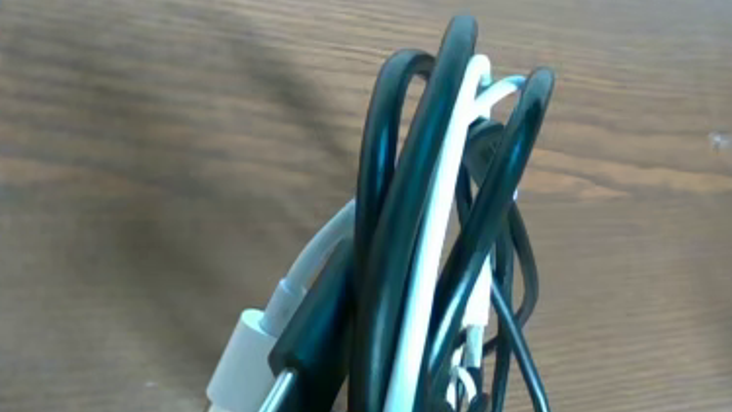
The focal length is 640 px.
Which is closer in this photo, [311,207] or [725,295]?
[311,207]

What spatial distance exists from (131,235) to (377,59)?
17.2 centimetres

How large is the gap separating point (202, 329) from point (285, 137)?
4.20 inches

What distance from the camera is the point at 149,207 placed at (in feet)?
0.95

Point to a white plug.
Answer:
(233, 385)

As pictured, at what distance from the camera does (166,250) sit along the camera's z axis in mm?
286

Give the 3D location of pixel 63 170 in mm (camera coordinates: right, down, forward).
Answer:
(-133, -15, 281)

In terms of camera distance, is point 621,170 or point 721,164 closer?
point 621,170

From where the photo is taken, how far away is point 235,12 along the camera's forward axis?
344mm

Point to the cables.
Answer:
[424,231]

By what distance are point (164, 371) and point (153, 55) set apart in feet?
0.50

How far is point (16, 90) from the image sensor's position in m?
0.28

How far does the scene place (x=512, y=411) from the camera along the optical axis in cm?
32.5

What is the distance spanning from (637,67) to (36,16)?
1.287ft

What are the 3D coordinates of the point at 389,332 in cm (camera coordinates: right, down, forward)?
(0.3, 1.6, 8.0)

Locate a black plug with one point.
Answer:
(293, 387)

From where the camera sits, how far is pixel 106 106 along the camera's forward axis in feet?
0.98

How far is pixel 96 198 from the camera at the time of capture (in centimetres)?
28.2

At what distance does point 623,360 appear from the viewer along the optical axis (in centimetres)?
36.5

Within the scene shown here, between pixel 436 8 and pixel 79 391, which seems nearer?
pixel 79 391
